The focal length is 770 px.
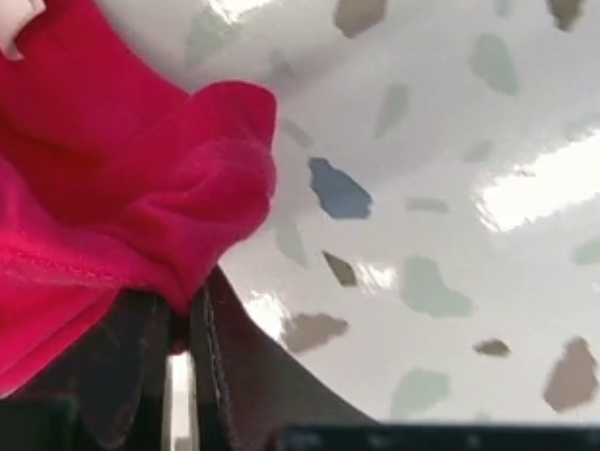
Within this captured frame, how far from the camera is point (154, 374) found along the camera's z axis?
90 millimetres

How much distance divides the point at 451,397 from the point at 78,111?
135 millimetres

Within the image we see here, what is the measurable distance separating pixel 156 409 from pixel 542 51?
0.507 feet

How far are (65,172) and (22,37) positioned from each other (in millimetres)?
41

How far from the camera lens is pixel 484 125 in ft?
0.680

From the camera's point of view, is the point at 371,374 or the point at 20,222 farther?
the point at 371,374

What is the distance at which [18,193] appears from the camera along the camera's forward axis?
0.187m

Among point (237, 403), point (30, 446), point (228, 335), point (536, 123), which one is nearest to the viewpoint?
point (30, 446)

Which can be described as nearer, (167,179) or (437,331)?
(167,179)

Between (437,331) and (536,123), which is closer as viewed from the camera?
(536,123)

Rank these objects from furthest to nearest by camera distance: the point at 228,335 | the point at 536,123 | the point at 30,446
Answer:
the point at 536,123
the point at 228,335
the point at 30,446

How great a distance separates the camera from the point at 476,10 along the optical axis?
0.652 ft

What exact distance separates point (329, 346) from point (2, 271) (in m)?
0.098

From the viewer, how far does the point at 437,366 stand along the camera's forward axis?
230 mm

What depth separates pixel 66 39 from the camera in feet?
0.679

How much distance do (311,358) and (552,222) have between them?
7.8cm

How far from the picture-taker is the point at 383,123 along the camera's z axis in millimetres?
210

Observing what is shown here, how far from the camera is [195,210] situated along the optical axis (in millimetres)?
160

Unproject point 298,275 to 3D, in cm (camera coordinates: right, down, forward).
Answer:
(-0.1, 1.4, 22.6)

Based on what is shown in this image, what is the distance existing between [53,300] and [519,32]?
13.5cm

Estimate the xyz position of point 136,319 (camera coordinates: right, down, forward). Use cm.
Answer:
(-2.3, 1.3, 10.6)

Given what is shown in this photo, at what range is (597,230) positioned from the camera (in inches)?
8.37

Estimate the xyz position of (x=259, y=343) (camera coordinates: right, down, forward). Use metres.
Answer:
(-0.006, 0.015, 0.100)
